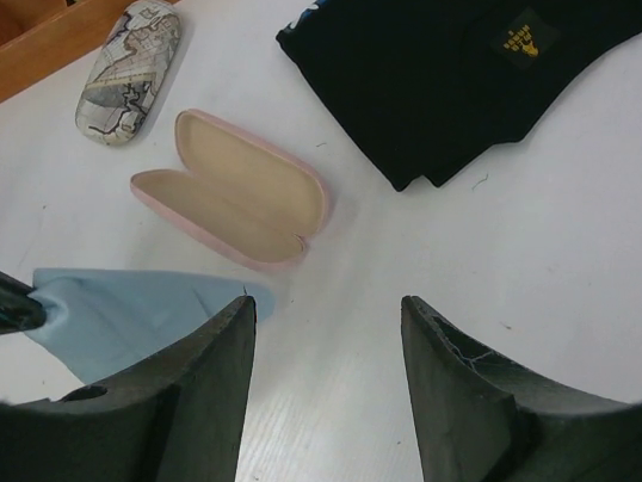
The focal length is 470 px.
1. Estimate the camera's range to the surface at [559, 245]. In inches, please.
12.7 inches
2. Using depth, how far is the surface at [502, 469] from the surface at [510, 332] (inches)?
10.8 inches
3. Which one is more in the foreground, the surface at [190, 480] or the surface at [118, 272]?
the surface at [190, 480]
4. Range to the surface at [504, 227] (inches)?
13.3 inches
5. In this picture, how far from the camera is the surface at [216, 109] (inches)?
17.4 inches
